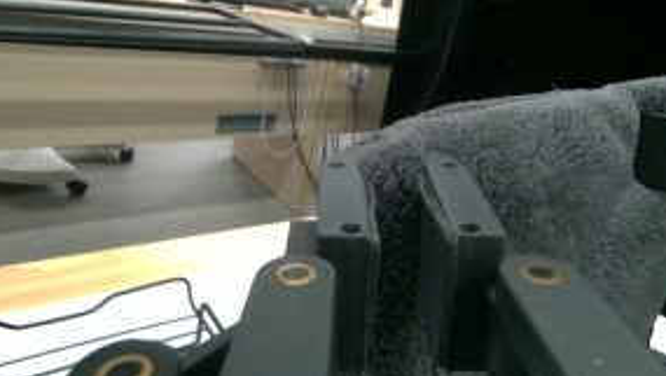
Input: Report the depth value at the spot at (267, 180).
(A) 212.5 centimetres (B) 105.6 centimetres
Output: A
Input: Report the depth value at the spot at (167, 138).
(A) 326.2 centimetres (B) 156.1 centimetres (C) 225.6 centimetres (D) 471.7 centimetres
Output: B
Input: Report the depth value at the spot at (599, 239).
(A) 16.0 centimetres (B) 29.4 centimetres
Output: A
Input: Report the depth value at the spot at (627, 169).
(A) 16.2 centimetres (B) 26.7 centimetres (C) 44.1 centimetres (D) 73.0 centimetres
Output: A
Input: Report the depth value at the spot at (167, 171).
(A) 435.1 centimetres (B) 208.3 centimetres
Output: B
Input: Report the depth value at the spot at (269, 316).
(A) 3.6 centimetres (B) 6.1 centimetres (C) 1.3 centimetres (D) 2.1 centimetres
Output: B
